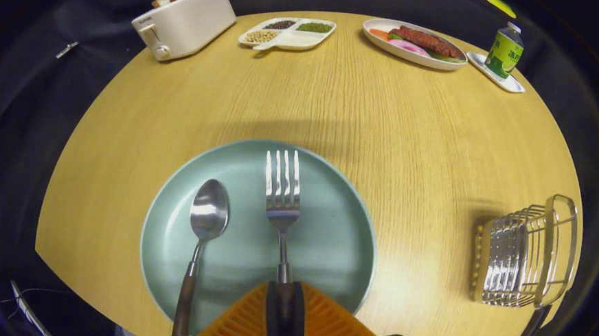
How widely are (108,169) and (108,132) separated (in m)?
0.104

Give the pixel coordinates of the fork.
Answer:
(282, 193)

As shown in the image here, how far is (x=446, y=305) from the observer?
0.134 metres

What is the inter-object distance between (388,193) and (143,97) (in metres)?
0.412

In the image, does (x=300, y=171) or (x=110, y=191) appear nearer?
(x=300, y=171)

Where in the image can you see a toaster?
(183, 21)

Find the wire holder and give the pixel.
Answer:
(525,255)

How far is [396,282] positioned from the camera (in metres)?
0.153

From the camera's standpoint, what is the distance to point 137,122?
277 mm

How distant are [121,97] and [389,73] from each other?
0.488 meters

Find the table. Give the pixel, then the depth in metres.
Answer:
(427, 142), 0.221 metres

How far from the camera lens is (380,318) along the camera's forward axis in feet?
0.452

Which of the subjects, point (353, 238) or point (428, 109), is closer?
point (353, 238)

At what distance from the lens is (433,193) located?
0.192 m

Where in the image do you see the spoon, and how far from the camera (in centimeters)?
(203, 227), 18.1 centimeters

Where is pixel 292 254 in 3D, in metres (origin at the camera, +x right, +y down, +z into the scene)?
(-0.005, 0.079, 0.169)

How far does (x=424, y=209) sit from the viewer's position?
0.184 m

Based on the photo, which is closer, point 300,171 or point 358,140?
point 300,171

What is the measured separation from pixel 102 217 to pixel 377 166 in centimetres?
33.7

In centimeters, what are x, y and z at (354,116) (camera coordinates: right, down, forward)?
(6.1, -6.7, 24.2)

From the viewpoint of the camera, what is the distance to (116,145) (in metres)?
0.259

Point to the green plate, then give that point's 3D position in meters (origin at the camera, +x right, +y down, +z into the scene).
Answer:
(337, 244), at (0.031, 0.069, 0.168)

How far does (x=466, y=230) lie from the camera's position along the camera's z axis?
0.169m
